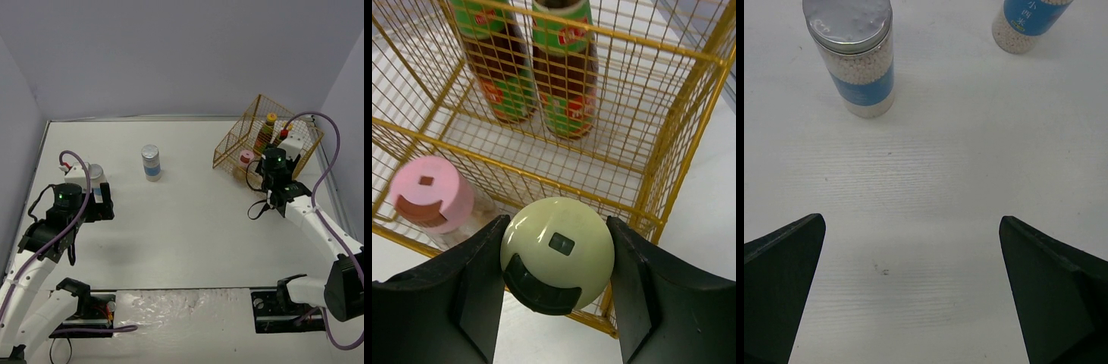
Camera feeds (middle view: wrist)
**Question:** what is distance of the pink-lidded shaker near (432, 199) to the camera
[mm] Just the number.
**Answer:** 188

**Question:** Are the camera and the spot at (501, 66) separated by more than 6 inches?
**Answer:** yes

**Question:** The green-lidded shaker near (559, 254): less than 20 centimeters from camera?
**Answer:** yes

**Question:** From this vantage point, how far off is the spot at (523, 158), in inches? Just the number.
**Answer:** 13.7

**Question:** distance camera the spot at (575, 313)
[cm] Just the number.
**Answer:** 19.4

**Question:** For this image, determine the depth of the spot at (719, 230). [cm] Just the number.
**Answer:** 31.2

